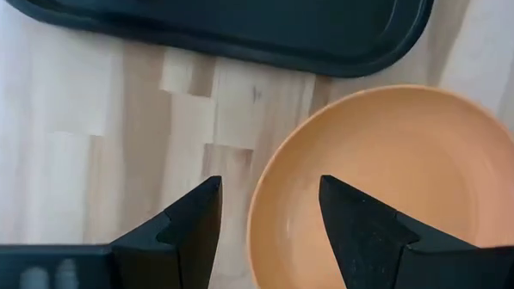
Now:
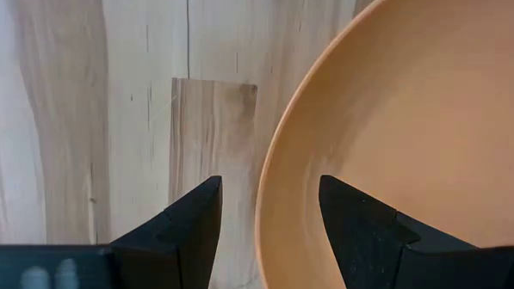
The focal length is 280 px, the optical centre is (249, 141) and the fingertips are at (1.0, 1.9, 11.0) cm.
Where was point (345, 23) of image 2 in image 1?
[303, 120]
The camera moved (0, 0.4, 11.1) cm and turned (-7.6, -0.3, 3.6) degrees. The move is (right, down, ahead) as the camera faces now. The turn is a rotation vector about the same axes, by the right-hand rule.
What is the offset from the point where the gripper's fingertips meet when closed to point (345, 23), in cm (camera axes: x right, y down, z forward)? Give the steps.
In image 1: (303, 120)
Lens distortion: small
Without the rotation = (303, 120) rotated by (7.6, 0.3, -3.6) degrees = (303, 79)
Shift in y = 79 − 23 = 56 px
Pixels from centre = 79 − 141 = -62 px
Depth = (focal length × move down − pixels from centre × move ahead) / shift = (280 × 0.4 − (-62) × 11.1) / 56 = (112 − (-688.2)) / 56 = 800.2 / 56 = 14.3 cm
Right of the camera = (x − centre x) × depth / focal length = (345 − 249) × 14.3 / 280 = 4.9 cm
Down from the camera = (y − centre y) × depth / focal length = (23 − 141) × 14.3 / 280 = -6.0 cm
From the fingertips = (right, down, depth) − fingertips = (4.9, -6.0, 14.3) − (1.0, 1.9, 11.0) = (3.9, -7.9, 3.3) cm
Would closing now pinch that exact spot? no
